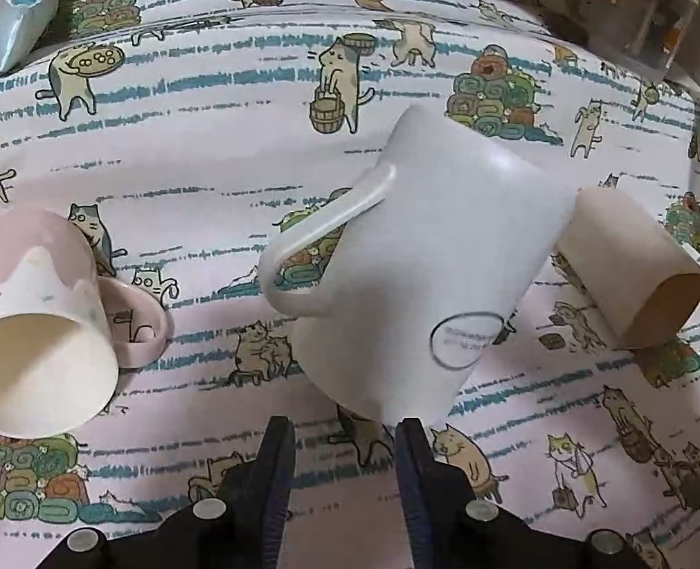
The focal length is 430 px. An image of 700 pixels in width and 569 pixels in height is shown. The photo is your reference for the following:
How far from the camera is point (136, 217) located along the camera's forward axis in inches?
8.49

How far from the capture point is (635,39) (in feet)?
0.76

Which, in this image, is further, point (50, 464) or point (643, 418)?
point (643, 418)

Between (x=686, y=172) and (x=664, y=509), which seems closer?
(x=664, y=509)

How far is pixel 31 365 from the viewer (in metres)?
0.18

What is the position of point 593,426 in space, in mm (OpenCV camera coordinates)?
(131, 73, 192)

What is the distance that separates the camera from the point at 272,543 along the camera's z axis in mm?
74

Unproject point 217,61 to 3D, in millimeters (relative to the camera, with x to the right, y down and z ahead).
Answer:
(-61, -107, 174)

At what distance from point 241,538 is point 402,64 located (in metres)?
0.22

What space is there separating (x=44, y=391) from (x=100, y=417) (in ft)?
0.13

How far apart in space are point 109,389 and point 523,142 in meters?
0.29

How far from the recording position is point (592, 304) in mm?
272

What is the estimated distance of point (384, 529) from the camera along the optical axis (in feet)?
0.50

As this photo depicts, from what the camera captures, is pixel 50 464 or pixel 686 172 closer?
pixel 50 464

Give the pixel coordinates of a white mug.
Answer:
[413, 266]

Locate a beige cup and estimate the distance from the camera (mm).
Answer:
(634,273), 220 mm

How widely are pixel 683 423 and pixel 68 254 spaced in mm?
356

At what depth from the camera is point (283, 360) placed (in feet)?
0.71

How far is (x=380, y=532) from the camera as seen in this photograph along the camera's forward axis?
151 millimetres
